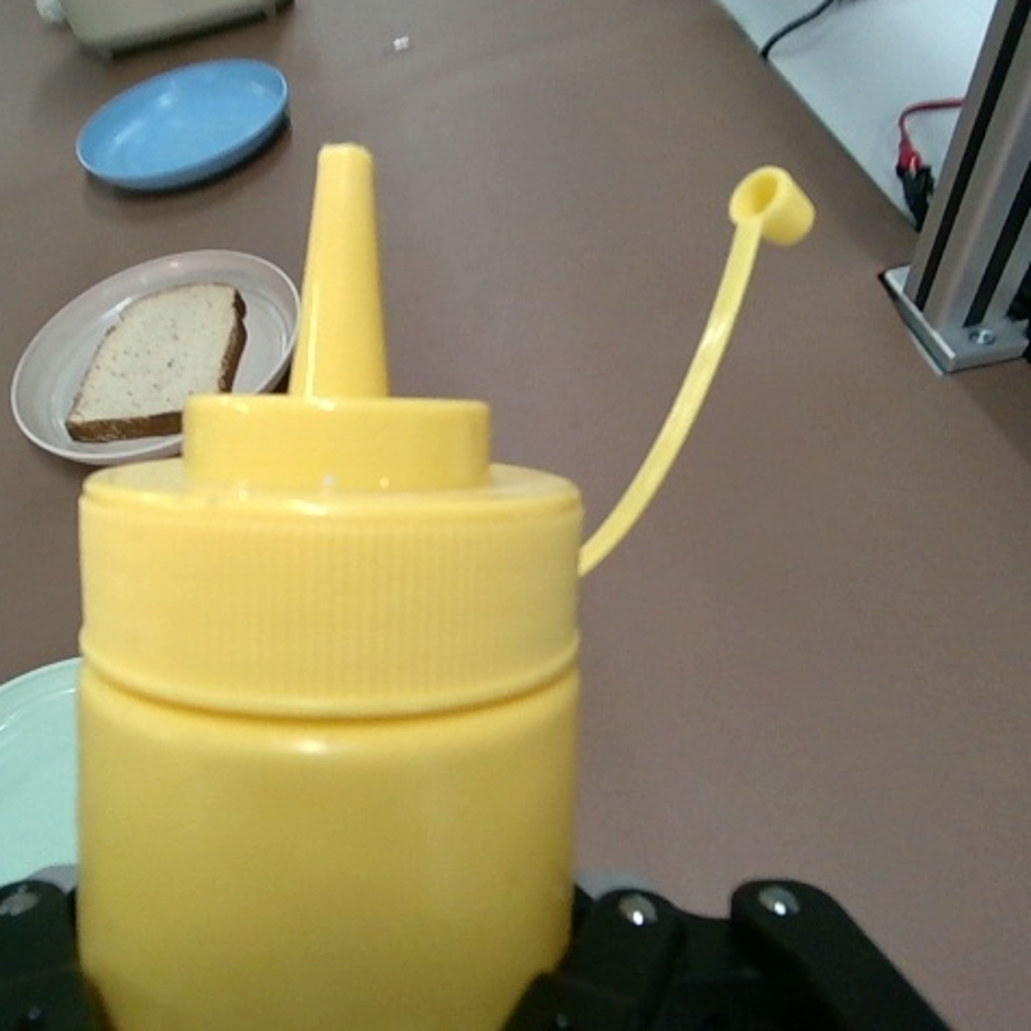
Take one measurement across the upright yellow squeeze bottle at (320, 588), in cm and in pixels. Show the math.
Real size ≈ 5.1 cm
Endpoints: (82, 586), (575, 592)
Size in the image = √((575 − 82)² + (592 − 586)²) = 493 px
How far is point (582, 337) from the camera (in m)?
0.510
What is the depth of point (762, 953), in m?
0.100
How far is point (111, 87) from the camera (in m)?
0.882
